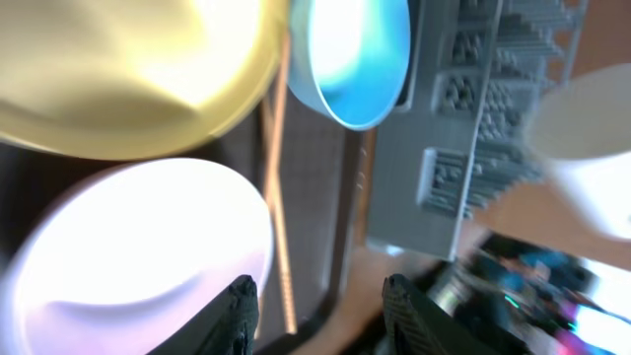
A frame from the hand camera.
Depth aside, aligning with the blue bowl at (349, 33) needs a move of 2.7 cm right and 6.4 cm up.
From the viewpoint of this photo, the blue bowl is 26.8 cm away.
